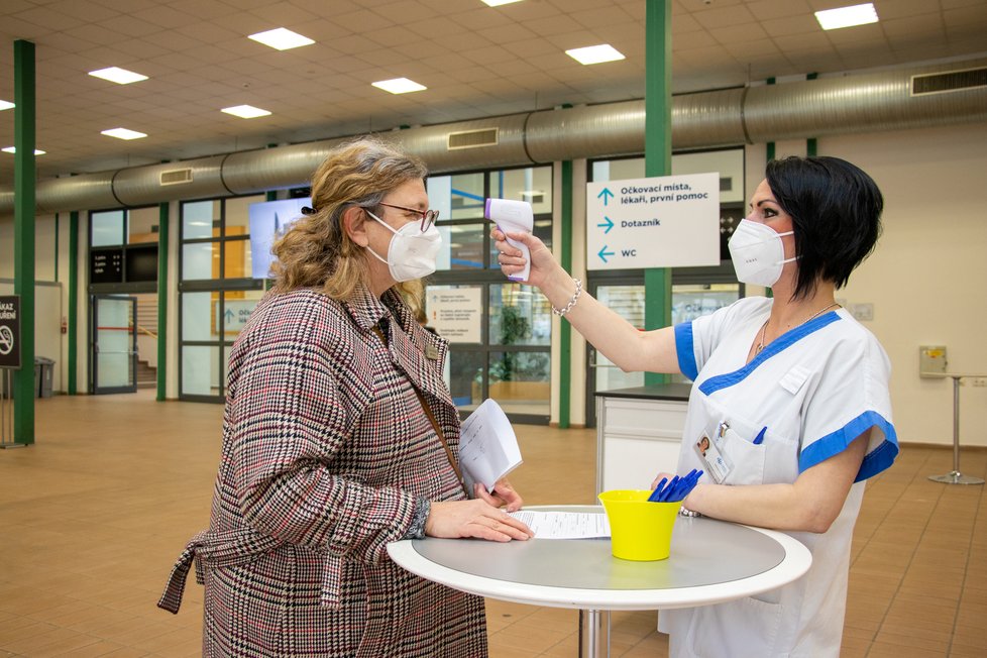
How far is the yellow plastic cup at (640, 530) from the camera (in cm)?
125.2
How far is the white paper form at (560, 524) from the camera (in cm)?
147.5
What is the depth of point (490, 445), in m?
1.604
